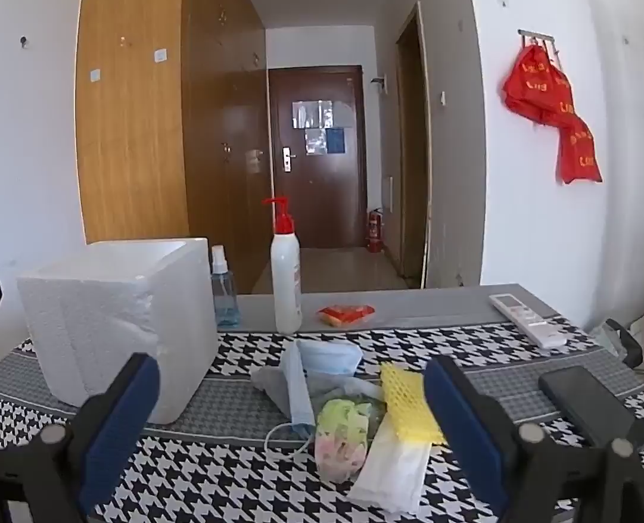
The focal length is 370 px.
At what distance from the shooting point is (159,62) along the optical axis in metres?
1.325

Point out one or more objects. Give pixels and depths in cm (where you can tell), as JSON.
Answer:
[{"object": "green-pink bag", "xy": [341, 433], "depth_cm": 29.8}, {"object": "red packet", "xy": [346, 313], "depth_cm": 55.4}, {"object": "white pump bottle", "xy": [286, 278], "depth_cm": 51.2}, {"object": "yellow foam net", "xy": [406, 402]}, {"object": "blue spray bottle", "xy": [224, 289], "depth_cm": 55.0}, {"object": "grey cloth", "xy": [272, 381], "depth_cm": 36.2}]

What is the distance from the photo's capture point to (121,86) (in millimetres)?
1349

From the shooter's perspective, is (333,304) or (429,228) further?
(429,228)

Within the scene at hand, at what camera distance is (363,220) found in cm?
405.6

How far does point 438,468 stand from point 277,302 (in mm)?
327

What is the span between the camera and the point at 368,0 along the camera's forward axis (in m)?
2.826

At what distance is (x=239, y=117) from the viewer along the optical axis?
7.949ft

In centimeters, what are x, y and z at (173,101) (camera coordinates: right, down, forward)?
(-63.4, -69.6, 137.8)

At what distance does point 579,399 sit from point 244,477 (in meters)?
0.355

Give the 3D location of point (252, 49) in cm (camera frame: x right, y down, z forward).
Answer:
(-58.9, -192.0, 285.7)

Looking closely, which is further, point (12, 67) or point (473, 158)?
point (473, 158)

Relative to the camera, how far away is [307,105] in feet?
12.215

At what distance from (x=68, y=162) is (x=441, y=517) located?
1839 mm

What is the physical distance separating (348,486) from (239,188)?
2405 mm

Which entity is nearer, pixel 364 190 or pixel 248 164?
pixel 248 164

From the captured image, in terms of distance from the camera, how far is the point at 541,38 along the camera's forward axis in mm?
1175

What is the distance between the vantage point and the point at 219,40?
6.069 feet
